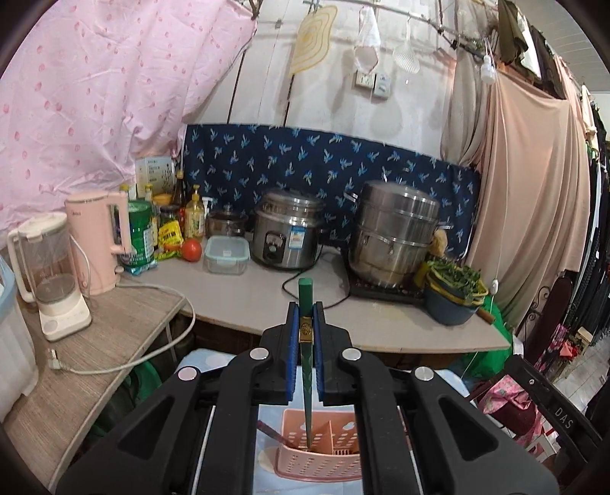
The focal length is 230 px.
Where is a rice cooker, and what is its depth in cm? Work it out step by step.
Pixel: (289, 234)
Opposite edges: (254, 227), (319, 234)
Size in pixels = √((319 − 254)² + (234 − 227)²) = 65 px
Physical size ≈ 22.6 cm
Depth = focal length × physical size / size in pixels = 230 × 22.6 / 65 = 80.0 cm
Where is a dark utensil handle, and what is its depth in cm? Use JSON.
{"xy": [272, 431], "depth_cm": 16.3}
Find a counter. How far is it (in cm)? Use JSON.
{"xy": [248, 297], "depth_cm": 63.5}
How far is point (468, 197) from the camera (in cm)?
90.5
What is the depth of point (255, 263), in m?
0.835
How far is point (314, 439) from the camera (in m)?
0.258
